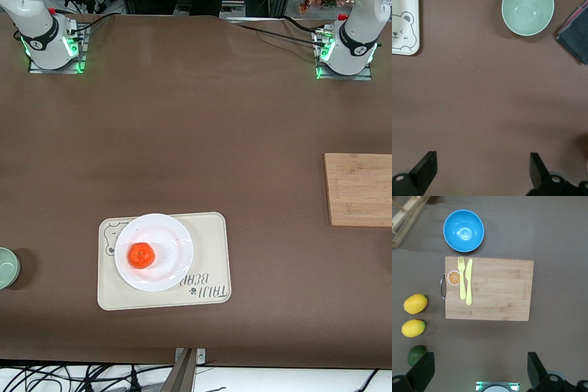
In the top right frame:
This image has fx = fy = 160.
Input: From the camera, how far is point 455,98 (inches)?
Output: 19.0 inches
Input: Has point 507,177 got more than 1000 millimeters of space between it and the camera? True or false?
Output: false
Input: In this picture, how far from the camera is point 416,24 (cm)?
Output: 43.4 centimeters
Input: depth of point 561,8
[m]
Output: 0.405 meters
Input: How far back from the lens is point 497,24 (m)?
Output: 0.424 meters
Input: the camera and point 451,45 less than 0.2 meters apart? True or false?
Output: false
